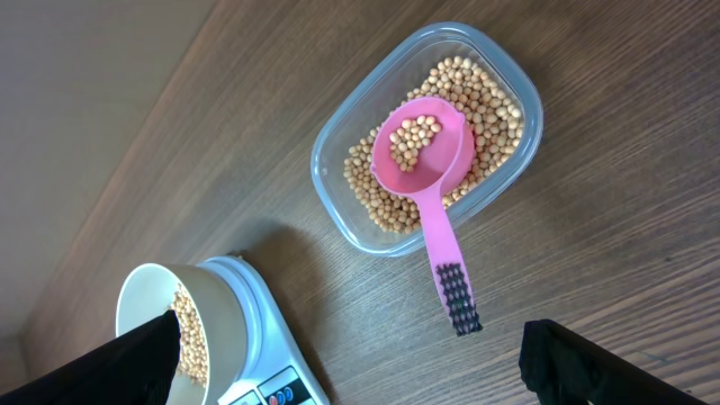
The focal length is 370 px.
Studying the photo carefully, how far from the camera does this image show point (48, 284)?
2.559 ft

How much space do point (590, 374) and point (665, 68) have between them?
0.249m

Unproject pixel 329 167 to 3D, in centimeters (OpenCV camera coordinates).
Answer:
(-2.2, -2.8, 29.6)

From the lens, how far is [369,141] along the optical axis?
0.308m

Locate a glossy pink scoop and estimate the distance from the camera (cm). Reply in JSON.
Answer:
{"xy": [433, 219], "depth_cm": 23.3}

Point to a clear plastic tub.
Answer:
[342, 124]

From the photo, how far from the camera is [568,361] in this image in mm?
78

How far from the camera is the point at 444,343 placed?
31.3 centimetres

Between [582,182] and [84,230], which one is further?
[84,230]

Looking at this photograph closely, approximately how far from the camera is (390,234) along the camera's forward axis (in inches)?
11.35

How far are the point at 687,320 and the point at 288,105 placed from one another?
37.8 centimetres

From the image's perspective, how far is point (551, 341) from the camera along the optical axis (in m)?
0.085

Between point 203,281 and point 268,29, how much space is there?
28.6cm

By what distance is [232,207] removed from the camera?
17.88 inches

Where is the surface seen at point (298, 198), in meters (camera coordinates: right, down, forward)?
(-0.062, -0.004, 0.396)

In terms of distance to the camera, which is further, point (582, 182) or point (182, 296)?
point (182, 296)

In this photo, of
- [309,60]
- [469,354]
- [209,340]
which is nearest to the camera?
[469,354]

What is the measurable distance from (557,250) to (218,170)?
0.388m

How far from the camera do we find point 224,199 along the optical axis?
46.3 centimetres
